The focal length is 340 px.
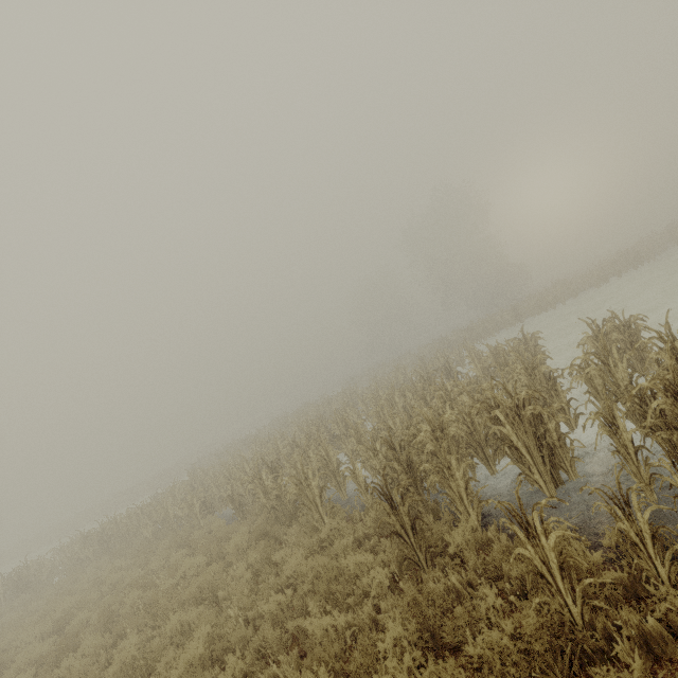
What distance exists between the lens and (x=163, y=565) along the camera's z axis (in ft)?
37.5

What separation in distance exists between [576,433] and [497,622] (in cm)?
518

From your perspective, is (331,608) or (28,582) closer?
(331,608)

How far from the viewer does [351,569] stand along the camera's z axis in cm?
559

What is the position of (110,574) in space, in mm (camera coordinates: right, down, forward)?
(-7829, 8083, 11625)

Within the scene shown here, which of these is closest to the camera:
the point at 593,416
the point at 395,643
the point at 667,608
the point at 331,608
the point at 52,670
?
the point at 667,608

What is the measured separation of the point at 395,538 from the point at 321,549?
84.5 inches

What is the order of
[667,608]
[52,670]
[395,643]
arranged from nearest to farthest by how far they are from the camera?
[667,608], [395,643], [52,670]

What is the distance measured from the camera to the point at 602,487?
5.44 m

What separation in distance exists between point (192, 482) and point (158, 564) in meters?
7.36

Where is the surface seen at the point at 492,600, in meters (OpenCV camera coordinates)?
(1.73, 2.95, 3.83)

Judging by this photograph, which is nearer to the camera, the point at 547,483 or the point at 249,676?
the point at 249,676

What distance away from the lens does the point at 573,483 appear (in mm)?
5887

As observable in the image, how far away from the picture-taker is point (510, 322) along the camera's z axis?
95.6 ft

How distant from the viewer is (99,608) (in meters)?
9.66

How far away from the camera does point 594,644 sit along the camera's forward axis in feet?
10.3

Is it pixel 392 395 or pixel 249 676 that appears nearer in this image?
pixel 249 676

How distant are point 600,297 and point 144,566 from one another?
98.5 ft

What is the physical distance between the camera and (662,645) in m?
3.00

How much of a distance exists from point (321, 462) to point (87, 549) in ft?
48.4

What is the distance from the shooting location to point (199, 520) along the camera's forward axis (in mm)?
13641

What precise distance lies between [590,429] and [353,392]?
16.4 metres
